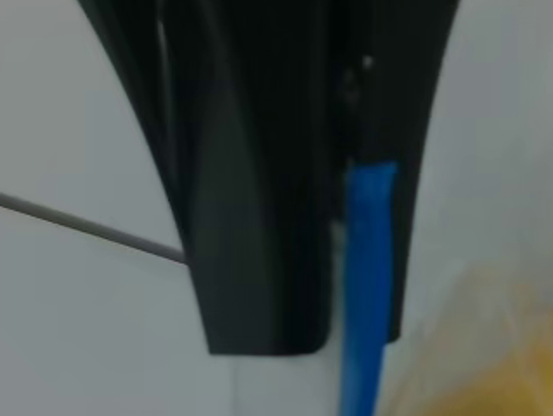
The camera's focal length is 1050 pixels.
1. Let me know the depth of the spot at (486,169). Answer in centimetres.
43.4 cm
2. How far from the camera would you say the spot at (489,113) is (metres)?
0.446 m
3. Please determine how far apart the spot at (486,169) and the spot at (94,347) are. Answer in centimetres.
22.1 cm
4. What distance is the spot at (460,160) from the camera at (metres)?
0.454 m
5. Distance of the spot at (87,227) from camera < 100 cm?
Yes
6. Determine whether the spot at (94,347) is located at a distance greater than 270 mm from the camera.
Yes
